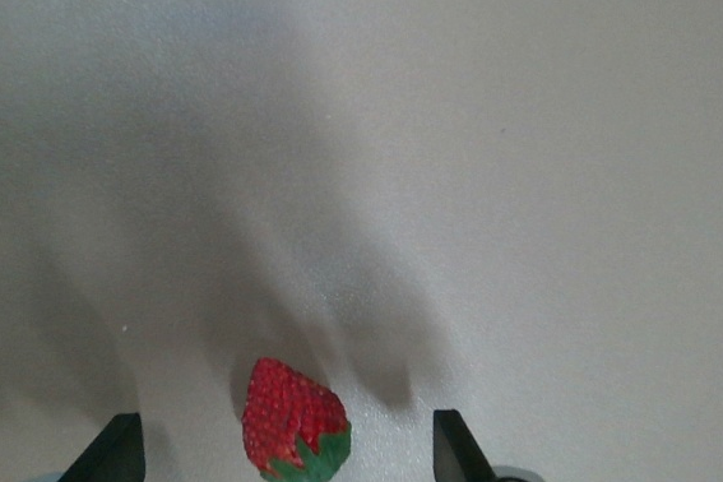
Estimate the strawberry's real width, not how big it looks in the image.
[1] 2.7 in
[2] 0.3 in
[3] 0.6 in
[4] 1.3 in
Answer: 4
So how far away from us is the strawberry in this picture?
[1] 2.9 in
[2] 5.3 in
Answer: 2
